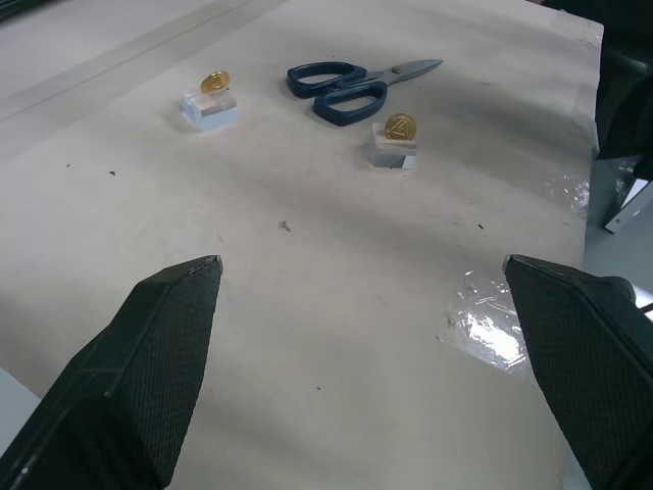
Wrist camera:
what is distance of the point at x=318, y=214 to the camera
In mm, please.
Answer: 254
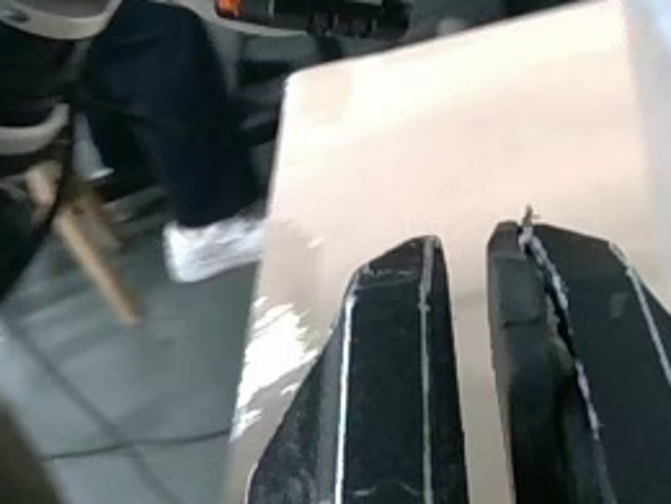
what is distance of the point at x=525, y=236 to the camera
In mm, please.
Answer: 89
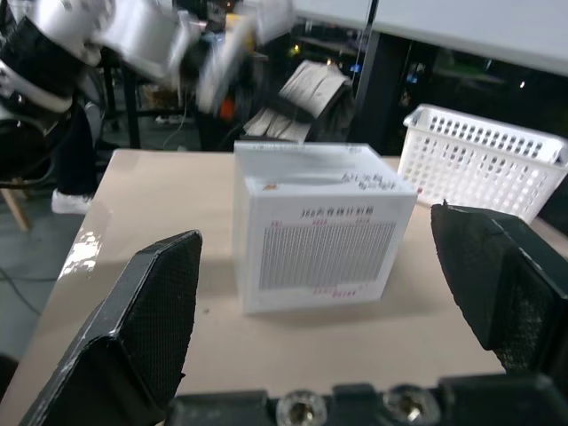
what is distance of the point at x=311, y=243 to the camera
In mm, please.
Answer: 327
